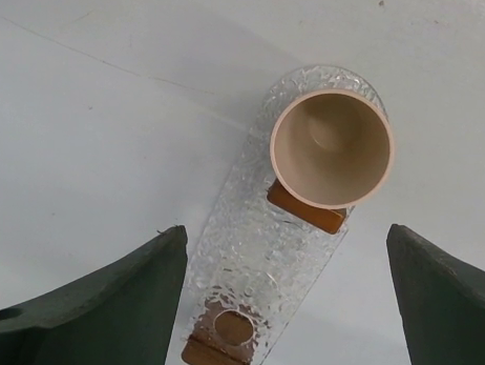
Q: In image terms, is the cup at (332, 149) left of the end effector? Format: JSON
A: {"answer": false}
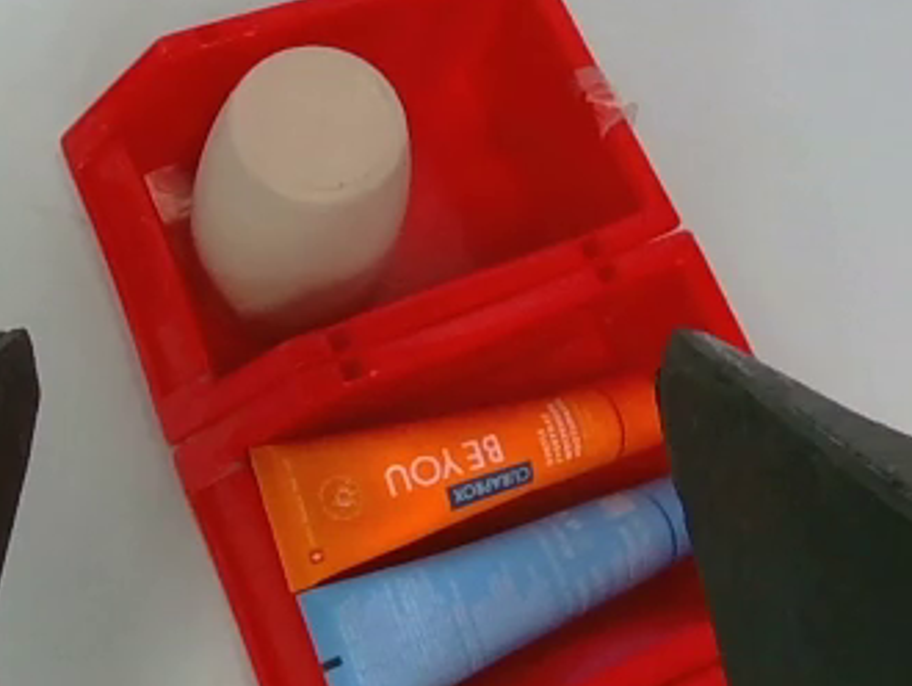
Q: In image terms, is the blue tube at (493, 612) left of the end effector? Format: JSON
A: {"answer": false}
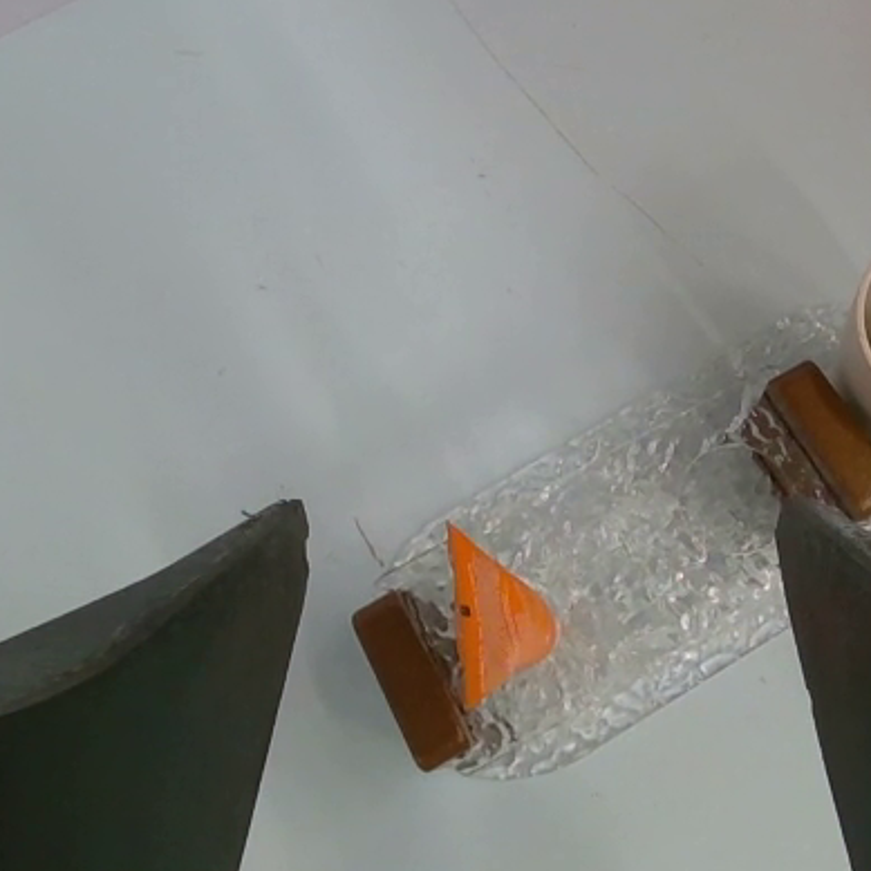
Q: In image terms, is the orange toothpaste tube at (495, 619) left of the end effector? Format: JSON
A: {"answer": true}
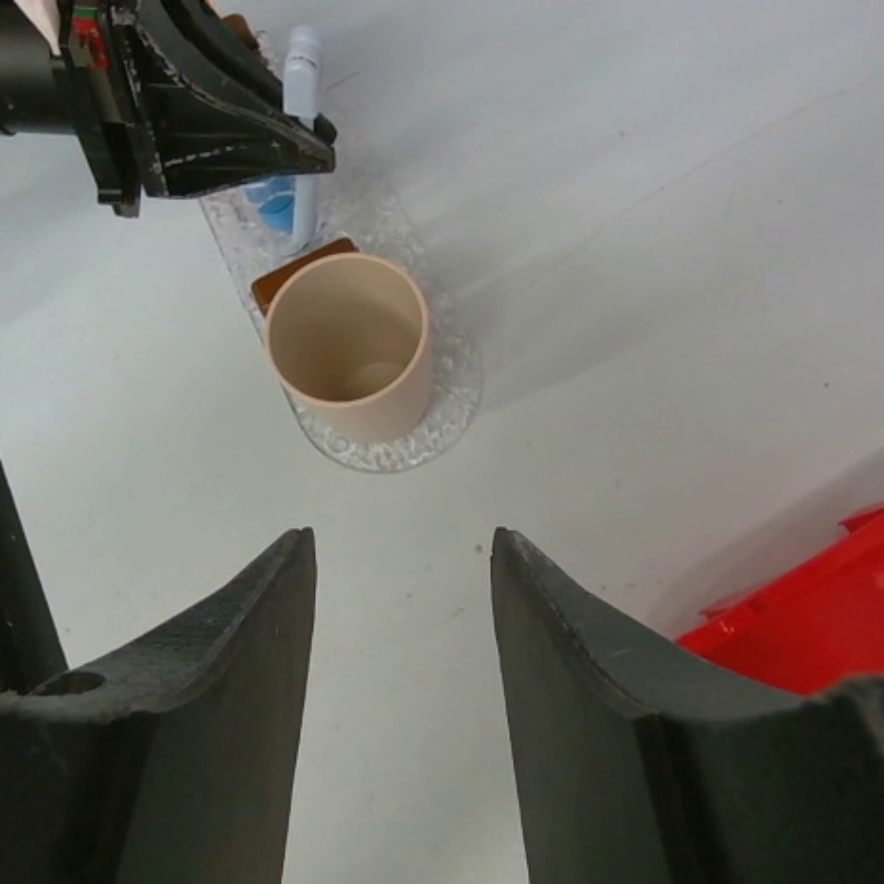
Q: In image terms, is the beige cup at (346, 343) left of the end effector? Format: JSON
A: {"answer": true}
